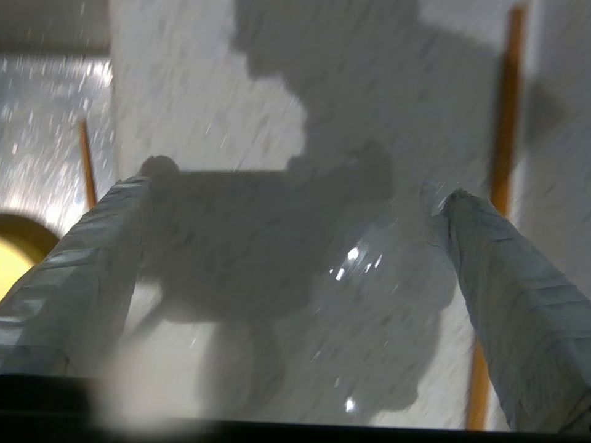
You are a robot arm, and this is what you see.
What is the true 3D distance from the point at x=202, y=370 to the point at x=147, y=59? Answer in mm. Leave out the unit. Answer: 115
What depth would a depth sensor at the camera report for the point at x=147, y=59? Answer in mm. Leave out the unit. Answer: 137
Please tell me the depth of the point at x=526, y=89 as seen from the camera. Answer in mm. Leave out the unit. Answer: 162
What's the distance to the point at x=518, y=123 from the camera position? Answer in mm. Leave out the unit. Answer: 163
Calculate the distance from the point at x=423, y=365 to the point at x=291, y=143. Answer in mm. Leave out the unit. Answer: 103
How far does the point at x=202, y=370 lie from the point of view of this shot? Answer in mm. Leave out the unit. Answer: 146
